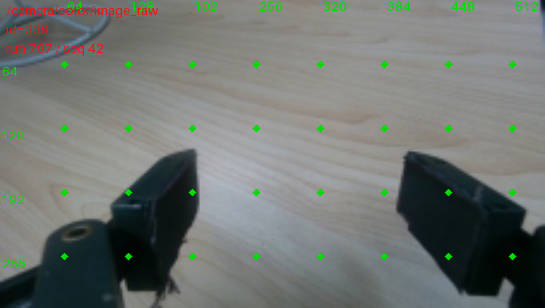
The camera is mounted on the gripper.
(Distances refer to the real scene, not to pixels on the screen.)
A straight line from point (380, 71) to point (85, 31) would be 29.5 centimeters long.
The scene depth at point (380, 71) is 20.8 centimeters.
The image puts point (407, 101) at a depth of 18.4 centimeters.
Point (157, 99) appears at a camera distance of 21.1 centimeters.
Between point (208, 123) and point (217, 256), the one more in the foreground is point (217, 256).
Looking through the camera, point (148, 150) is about 17.7 centimeters away.
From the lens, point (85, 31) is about 29.3 centimeters away.
